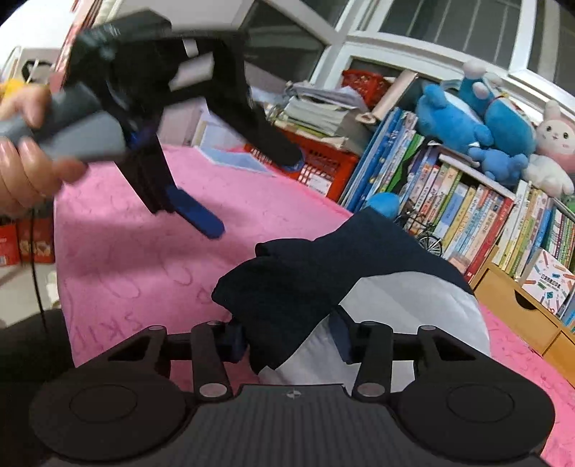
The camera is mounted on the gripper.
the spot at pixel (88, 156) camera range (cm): 11.6
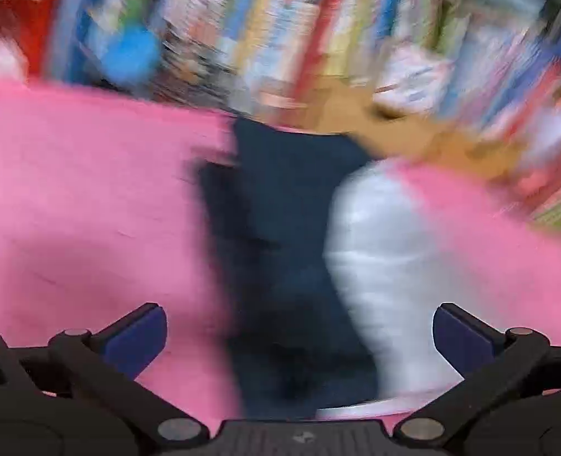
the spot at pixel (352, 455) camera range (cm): 5.6
